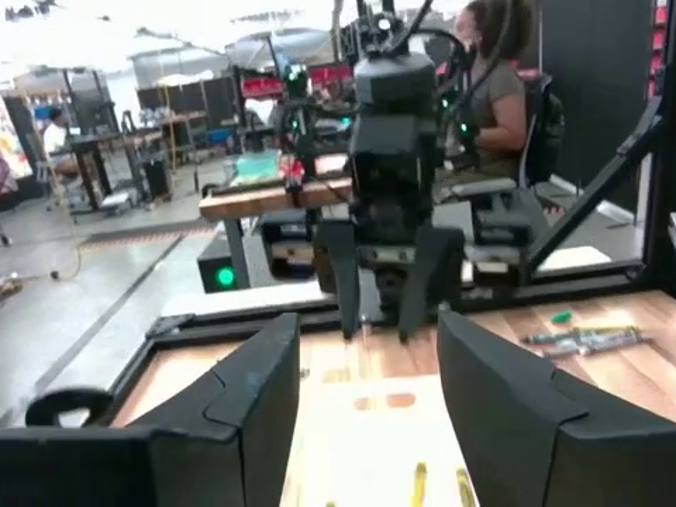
In gripper coordinates, the offset from the fingertips to the yellow crayon at column 423, row 471 is 2.8 in to the right, 10.2 in down and 8.5 in forward.
